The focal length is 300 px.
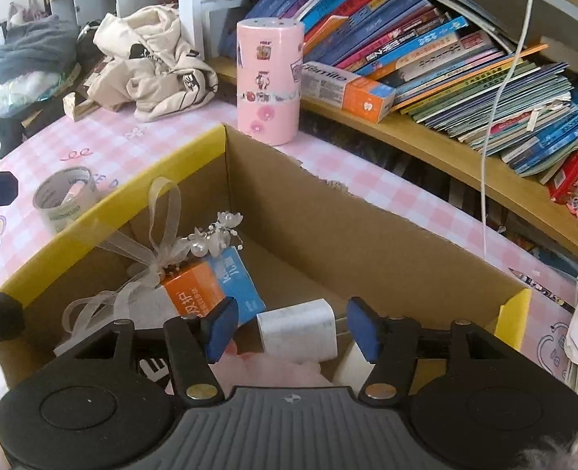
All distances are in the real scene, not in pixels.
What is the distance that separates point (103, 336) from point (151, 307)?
0.11 metres

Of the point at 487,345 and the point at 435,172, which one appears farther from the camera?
the point at 435,172

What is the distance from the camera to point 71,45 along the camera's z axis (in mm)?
454

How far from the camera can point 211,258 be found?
19.7cm

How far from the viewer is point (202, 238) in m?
0.19

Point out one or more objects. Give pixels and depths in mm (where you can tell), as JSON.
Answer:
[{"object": "pink sticker-covered cylinder", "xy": [268, 82], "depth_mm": 330}, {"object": "orange-and-blue carton", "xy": [215, 286], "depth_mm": 197}, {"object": "tape roll", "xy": [67, 196]}, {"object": "white plug block", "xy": [297, 329], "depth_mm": 196}, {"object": "cardboard box", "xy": [342, 237], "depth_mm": 207}, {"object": "bookshelf", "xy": [443, 139], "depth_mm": 378}]

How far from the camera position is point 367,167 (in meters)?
0.39

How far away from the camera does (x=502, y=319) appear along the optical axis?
0.14m

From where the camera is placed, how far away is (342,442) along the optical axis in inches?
1.64

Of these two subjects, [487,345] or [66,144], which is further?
[66,144]

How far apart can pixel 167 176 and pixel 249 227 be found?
101 millimetres

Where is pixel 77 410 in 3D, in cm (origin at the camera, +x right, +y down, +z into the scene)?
(-4.2, 3.5, 4.2)

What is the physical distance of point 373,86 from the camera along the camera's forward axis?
14.95 inches

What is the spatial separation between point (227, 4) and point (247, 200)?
1.446 ft

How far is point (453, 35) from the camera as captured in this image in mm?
286

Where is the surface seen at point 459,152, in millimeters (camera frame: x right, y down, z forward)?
(235, -113, 362)

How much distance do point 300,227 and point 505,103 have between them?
32.8 centimetres

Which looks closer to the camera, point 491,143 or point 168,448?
point 168,448
